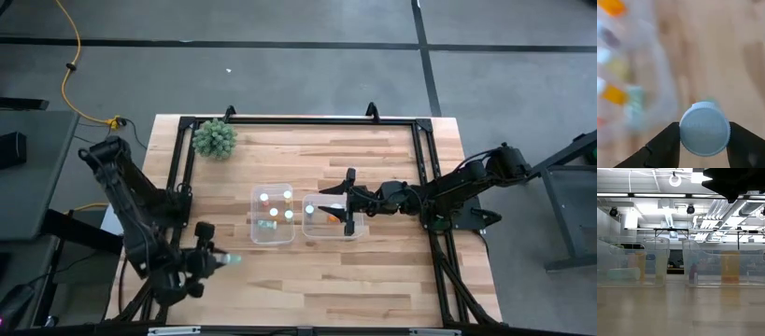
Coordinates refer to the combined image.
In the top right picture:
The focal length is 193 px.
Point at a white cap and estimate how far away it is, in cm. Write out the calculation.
Pixel: (704, 128)
Opposite edges: (699, 101), (709, 155)
Apparent size = √((709 − 699)² + (155 − 101)²) = 55 px
True size ≈ 2.8 cm
Distance = focal length × true size / apparent size = 193 × 2.8 / 55 = 9.8 cm
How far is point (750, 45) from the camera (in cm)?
30.2
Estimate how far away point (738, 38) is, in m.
0.312
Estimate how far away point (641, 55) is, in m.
0.360
